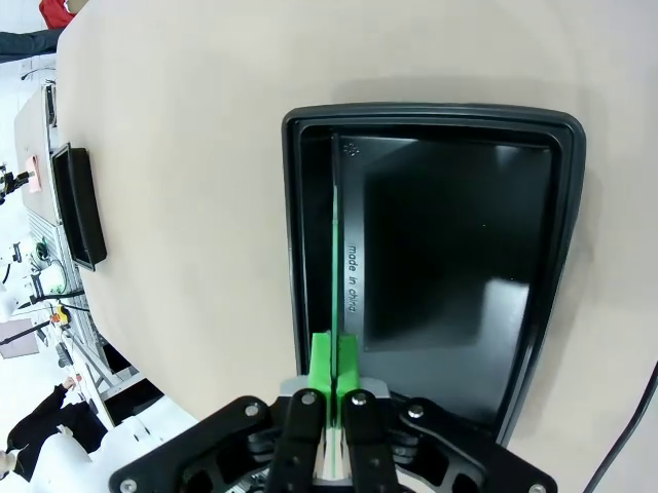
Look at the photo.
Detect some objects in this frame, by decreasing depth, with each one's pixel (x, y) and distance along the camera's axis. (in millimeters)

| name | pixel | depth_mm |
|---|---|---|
| black plastic tray | [78, 211] | 421 |
| black plastic tray | [458, 221] | 171 |

